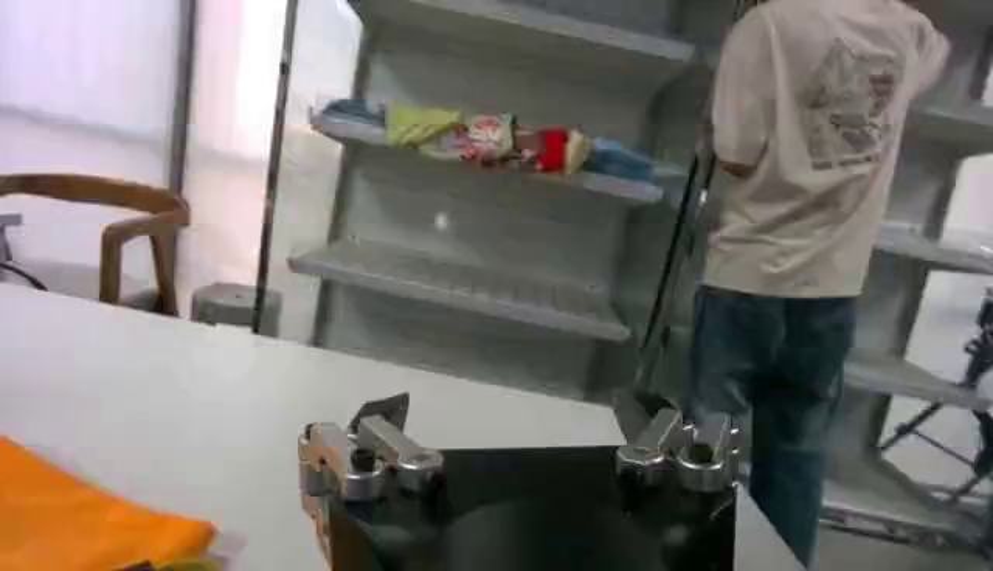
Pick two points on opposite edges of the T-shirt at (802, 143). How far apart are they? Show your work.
True size ≈ 38.8 cm
Edges: (714, 131), (897, 157)
Size in the image = √((897 - 714)² + (157 - 131)²) = 185 px
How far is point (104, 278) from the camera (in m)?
1.351
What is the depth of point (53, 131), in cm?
189.5
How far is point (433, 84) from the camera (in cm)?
158.9
